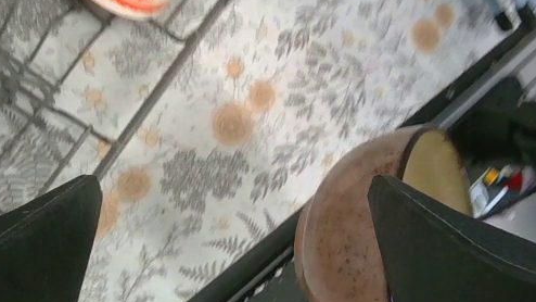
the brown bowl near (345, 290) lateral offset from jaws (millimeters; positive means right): 45
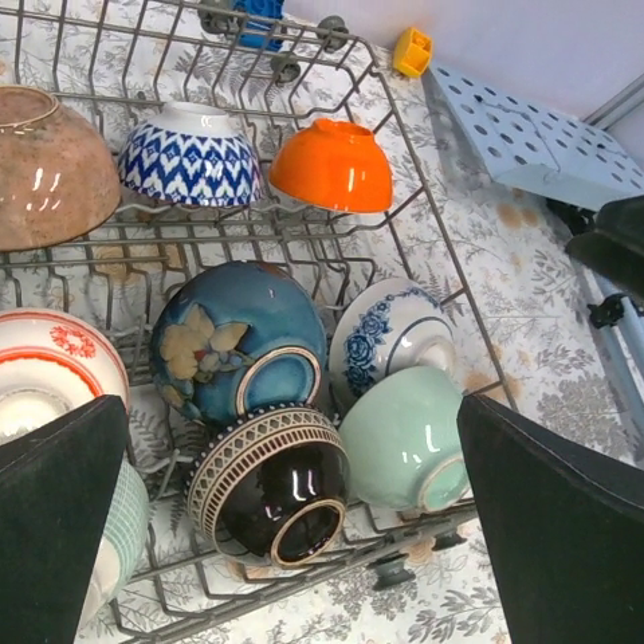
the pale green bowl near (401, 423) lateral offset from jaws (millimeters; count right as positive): 69
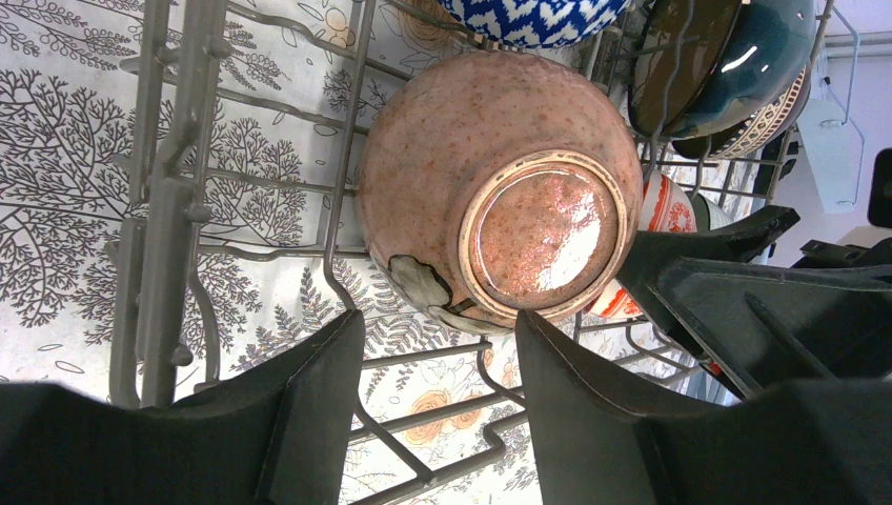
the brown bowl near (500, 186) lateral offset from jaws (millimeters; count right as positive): 20
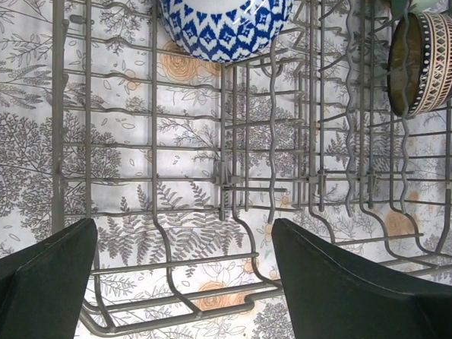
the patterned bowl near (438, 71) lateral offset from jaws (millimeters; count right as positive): 244
